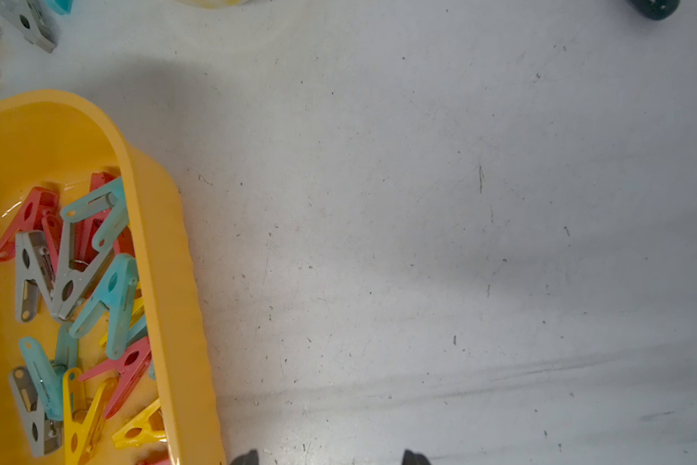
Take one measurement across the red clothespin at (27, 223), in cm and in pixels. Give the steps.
True size: about 6.0 cm
Edges: (2, 261), (50, 190)
Apparent size = sqrt((50 - 2)^2 + (261 - 190)^2) = 86 px
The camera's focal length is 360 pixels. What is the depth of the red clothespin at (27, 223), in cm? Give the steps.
Depth = focal length * true size / apparent size = 360 * 6.0 / 86 = 25.1 cm
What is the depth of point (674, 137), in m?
0.188
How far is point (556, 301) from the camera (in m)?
0.195
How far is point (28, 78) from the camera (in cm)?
24.7
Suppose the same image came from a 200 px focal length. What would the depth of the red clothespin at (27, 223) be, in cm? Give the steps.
Depth = focal length * true size / apparent size = 200 * 6.0 / 86 = 14.0 cm
